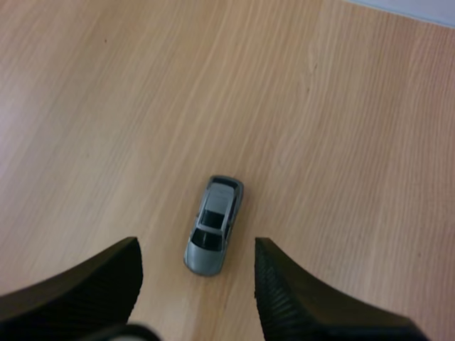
Length of the car? [metres] Format: JSON
Answer: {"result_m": 0.067}
Before the grasp: does the car fit within a 0.04 meters grip aperture? Format: JSON
Answer: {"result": true}
camera to the car distance pls
[metres] Format: JSON
Answer: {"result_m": 0.179}
